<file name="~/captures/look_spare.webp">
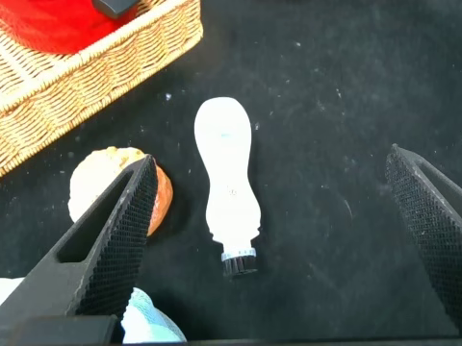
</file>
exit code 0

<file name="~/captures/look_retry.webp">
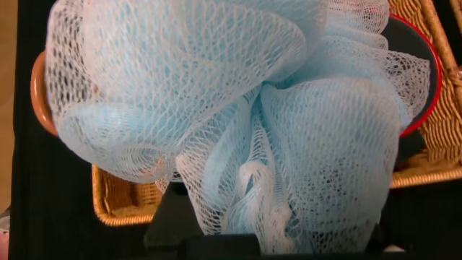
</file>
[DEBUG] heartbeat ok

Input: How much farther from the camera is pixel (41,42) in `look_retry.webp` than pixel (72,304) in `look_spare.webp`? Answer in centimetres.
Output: 31.3 cm
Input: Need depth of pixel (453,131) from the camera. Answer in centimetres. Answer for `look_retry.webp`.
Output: about 24.4 cm
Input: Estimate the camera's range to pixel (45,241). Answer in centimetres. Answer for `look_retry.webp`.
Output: about 32.3 cm
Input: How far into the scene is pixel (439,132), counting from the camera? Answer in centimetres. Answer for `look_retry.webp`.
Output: about 25.7 cm
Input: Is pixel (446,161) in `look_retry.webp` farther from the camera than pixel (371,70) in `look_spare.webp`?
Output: no
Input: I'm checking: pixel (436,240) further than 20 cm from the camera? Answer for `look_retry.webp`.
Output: yes
